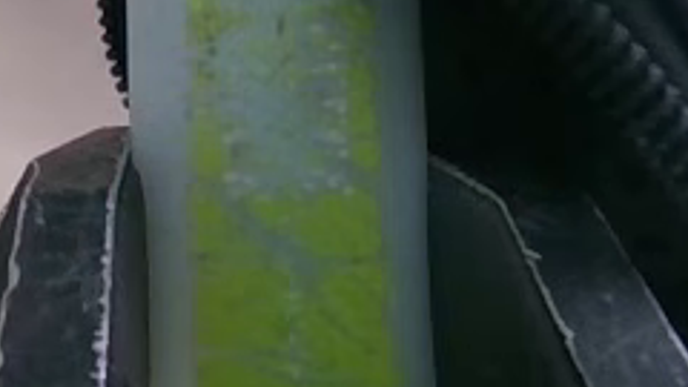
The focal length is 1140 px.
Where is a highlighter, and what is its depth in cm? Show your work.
Location: (276, 222)
Edge pixels: (146, 241), (424, 231)
Size in pixels = √((424 - 146)² + (241 - 231)²) = 278 px
Real size ≈ 2.1 cm
Depth = focal length · real size / size in pixels = 1140 · 2.1 / 278 = 8.6 cm
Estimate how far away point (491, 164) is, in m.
0.083
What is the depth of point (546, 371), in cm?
6.6
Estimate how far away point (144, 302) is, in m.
0.084
